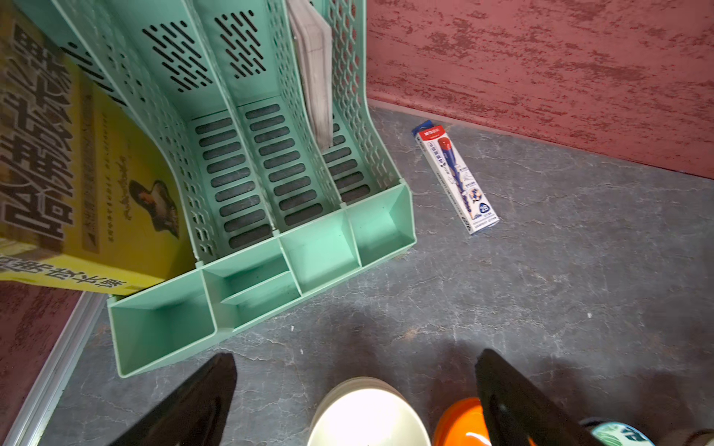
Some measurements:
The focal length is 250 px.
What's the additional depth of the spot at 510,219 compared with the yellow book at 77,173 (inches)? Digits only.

8.9

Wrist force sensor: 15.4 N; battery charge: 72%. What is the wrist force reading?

15.4 N

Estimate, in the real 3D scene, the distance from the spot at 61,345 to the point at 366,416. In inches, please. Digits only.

15.7

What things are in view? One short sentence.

A green desk organizer, a yellow book, a small box, some round objects along the bottom edge and dark gripper fingers are in view.

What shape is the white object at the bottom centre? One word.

Round

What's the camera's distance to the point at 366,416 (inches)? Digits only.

10.2

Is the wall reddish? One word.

Yes

